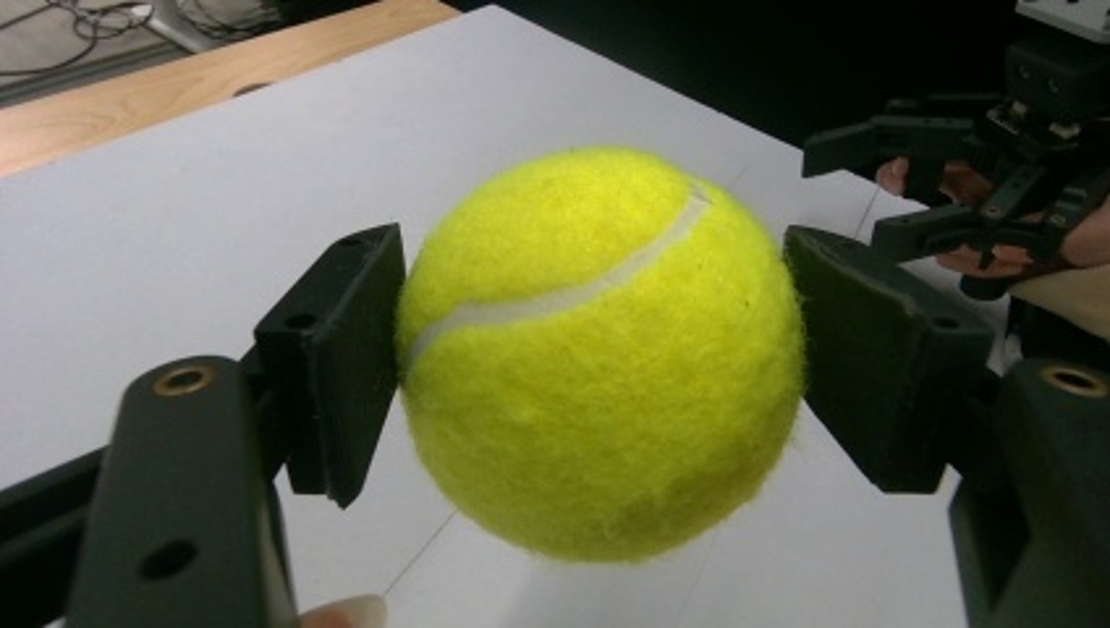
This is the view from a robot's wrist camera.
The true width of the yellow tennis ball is 6.3 cm.
